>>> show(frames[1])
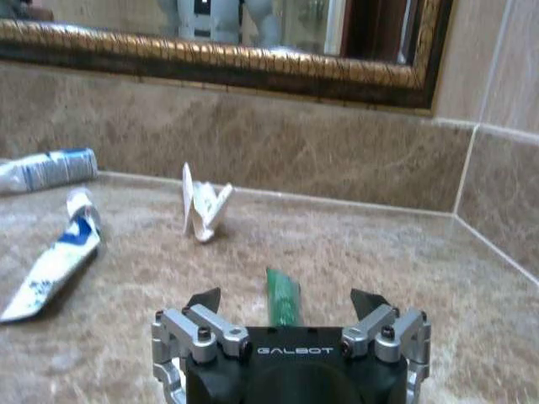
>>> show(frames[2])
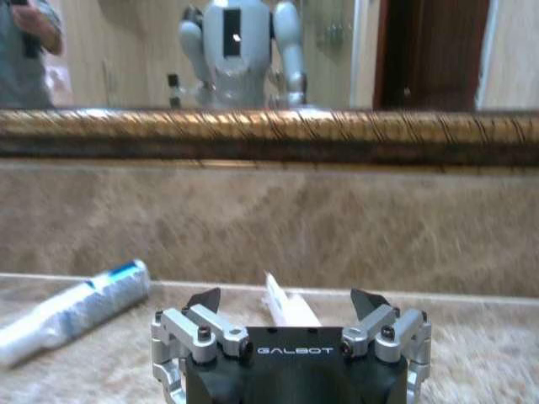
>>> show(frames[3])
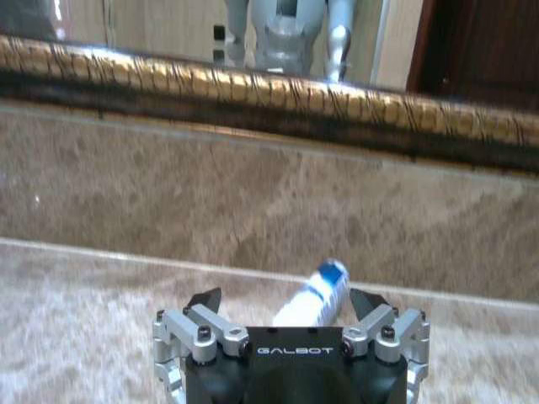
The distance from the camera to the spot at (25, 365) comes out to 21.9 cm.
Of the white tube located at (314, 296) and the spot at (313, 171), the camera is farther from the spot at (313, 171).
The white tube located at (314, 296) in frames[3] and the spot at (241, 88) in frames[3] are 16.9 cm apart.
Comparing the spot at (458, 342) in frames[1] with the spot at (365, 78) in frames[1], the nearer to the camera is the spot at (458, 342) in frames[1].
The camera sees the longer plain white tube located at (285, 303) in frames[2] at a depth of 29.3 cm.
